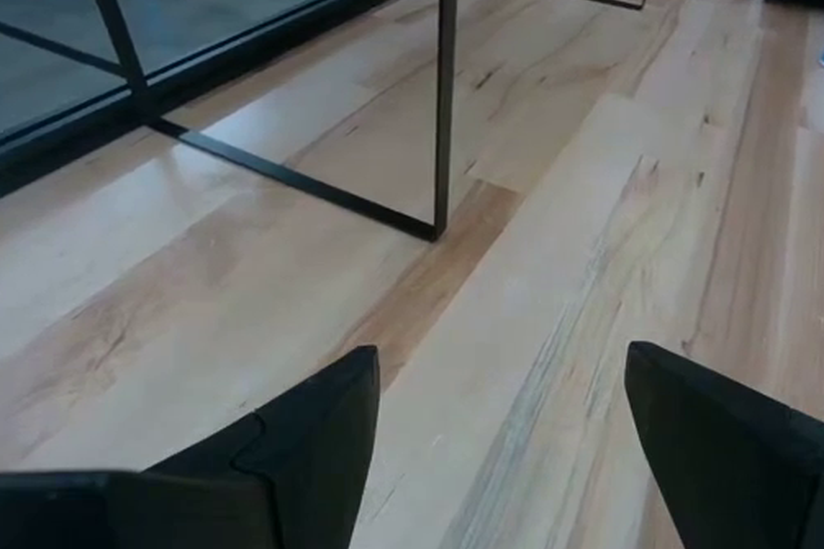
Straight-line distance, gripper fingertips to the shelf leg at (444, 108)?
The separation between the fingertips and the shelf leg at (444, 108) measures 14.1 centimeters.
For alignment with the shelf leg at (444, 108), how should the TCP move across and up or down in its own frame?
To center the shelf leg at (444, 108) on the tool axis, the gripper moves 1.4 centimeters left and 4.6 centimeters up.
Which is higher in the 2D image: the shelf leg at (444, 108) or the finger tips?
The shelf leg at (444, 108) is higher in the 2D image.
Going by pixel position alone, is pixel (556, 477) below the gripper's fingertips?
Yes.
